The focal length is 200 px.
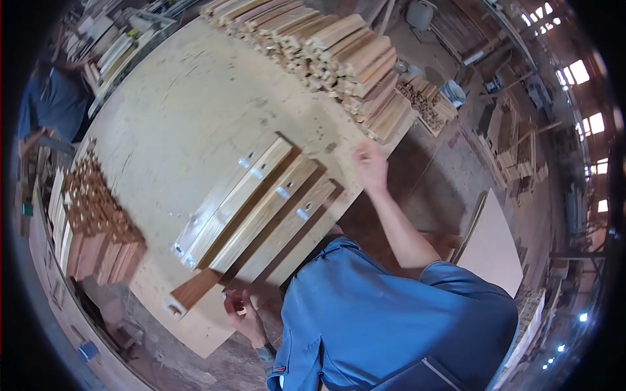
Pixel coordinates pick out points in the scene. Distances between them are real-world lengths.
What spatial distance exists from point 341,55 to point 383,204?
39.3cm

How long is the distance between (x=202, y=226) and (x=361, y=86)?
55.9 cm

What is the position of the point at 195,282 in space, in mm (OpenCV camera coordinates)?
(-269, 209, 346)

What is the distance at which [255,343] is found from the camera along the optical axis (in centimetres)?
35.0

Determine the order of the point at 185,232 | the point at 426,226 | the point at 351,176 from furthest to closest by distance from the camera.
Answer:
the point at 426,226, the point at 351,176, the point at 185,232

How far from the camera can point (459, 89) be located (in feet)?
5.216

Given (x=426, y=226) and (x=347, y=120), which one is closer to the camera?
(x=347, y=120)

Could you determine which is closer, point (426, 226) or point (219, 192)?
point (219, 192)

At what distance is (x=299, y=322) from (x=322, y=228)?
0.941ft

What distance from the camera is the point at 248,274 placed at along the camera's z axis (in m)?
0.481

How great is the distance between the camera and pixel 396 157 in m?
1.637

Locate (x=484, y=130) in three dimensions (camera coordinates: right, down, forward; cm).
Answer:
(219.4, -74.7, 186.4)

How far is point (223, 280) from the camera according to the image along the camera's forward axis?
500mm

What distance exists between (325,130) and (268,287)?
1.644 ft

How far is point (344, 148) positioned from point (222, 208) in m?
0.396

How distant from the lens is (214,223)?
0.476 meters

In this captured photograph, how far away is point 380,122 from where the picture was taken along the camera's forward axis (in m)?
0.595

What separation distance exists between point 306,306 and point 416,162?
169.3cm

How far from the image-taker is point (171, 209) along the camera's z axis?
0.490 m

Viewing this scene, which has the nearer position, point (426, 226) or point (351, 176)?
point (351, 176)

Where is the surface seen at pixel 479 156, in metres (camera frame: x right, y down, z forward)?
(2.051, -0.403, 1.905)

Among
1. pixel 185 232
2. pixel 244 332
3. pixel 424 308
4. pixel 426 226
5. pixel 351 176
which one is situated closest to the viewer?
pixel 424 308

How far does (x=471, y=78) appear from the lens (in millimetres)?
2095
